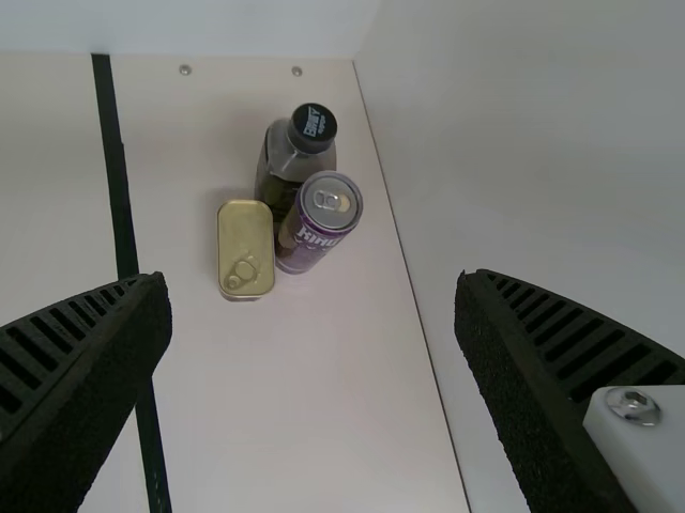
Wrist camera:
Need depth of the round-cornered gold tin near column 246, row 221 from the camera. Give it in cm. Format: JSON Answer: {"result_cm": 42.8}
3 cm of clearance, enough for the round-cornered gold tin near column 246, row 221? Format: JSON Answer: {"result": false}
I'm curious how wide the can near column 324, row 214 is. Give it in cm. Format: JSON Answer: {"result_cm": 5.0}
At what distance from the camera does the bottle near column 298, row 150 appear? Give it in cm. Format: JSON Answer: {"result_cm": 35.7}
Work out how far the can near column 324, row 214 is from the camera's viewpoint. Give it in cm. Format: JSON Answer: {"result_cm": 34.5}
